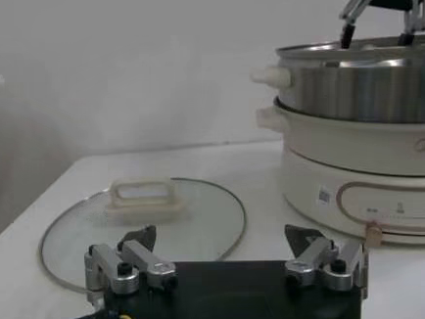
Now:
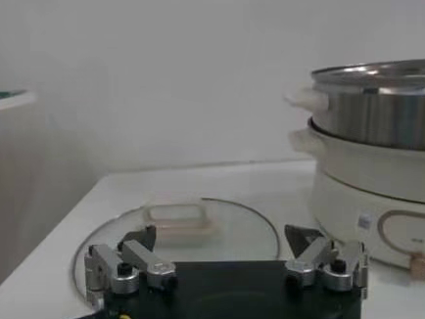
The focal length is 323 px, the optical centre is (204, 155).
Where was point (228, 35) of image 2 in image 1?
[200, 14]
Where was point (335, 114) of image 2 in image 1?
[297, 90]
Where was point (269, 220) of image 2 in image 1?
[236, 195]
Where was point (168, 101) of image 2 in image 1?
[141, 82]
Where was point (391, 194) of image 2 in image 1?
[349, 166]
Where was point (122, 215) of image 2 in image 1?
[92, 197]
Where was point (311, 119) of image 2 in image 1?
[277, 98]
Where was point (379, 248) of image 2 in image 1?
[338, 219]
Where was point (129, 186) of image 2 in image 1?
[103, 168]
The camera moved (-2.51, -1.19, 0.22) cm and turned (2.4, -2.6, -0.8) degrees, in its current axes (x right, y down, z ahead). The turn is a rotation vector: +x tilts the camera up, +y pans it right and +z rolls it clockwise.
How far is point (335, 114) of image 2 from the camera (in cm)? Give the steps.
In image 1: (297, 90)
Lens distortion: small
Without the rotation = (297, 90) rotated by (-2.4, 2.6, 0.8) degrees = (313, 105)
Parallax in x = 313 − 335 = -22 px
Pixels from centre = 313 − 204 = 109 px
Depth = (focal length × move right − pixels from centre × move ahead) / parallax = (323 × (-2.51) − 109 × 0.22) / (-22) = (-810.73 − 23.98) / (-22) = -834.71 / (-22) = 37.9 cm
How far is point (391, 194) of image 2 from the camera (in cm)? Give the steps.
In image 1: (349, 166)
Lens distortion: small
Without the rotation = (349, 166) rotated by (-2.4, 2.6, 0.8) degrees = (367, 182)
Parallax in x = 367 − 391 = -24 px
Pixels from centre = 367 − 204 = 163 px
Depth = (focal length × move right − pixels from centre × move ahead) / parallax = (323 × (-2.51) − 163 × 0.22) / (-24) = (-810.73 − 35.86) / (-24) = -846.59 / (-24) = 35.3 cm
